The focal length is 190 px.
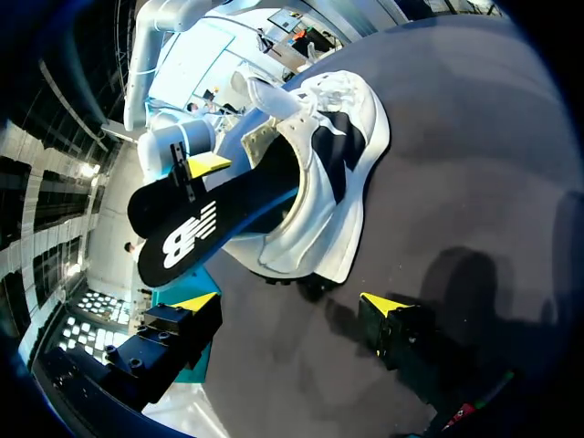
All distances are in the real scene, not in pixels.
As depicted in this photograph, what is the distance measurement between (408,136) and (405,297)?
163 millimetres

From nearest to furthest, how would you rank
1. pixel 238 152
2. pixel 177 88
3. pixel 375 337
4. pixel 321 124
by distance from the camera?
pixel 375 337
pixel 321 124
pixel 238 152
pixel 177 88

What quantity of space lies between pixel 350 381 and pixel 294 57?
3157 millimetres

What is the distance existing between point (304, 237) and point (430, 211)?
0.11 metres

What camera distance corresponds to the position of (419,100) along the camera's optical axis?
6.22 inches

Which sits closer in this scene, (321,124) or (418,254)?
(418,254)

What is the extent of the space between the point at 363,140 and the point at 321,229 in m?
0.10

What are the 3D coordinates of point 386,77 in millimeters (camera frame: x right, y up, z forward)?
(147, 224, 204)

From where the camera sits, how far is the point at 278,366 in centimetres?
20.2

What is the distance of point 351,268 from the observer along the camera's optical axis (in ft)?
0.59

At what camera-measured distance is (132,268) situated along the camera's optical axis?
452.1cm

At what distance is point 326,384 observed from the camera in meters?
0.15

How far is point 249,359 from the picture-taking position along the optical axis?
0.816 feet

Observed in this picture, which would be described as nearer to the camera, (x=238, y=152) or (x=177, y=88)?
(x=238, y=152)

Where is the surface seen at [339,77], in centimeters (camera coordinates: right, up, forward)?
(6.2, 18.3, 18.5)

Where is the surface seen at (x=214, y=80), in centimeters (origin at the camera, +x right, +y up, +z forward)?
(-146.3, 276.7, 277.4)

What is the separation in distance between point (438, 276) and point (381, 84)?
0.27m

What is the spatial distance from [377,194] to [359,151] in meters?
0.05

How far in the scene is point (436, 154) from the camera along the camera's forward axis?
0.14 meters

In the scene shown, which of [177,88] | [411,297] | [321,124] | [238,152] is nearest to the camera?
[411,297]

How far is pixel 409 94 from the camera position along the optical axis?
17.0 cm

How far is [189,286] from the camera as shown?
1.106ft

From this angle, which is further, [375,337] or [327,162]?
[327,162]
